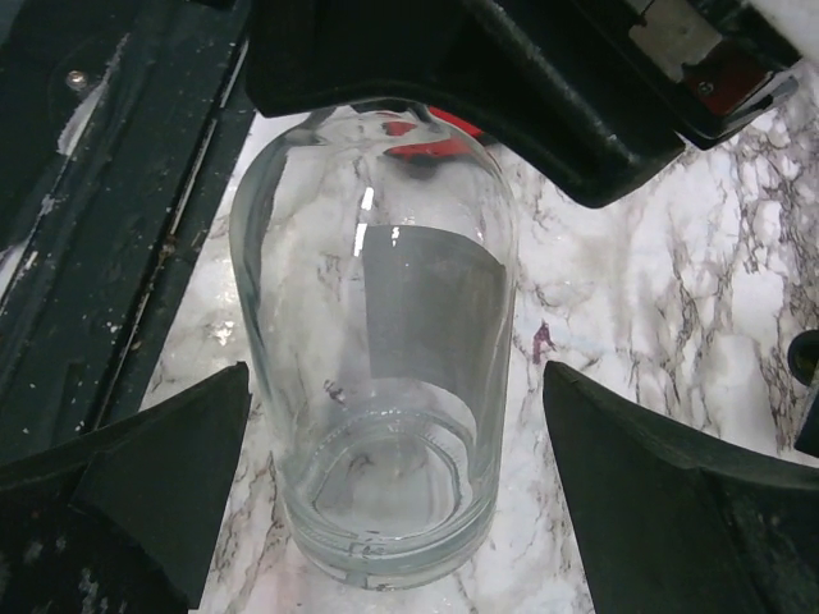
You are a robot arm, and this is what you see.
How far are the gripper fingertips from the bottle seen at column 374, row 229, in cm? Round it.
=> 5
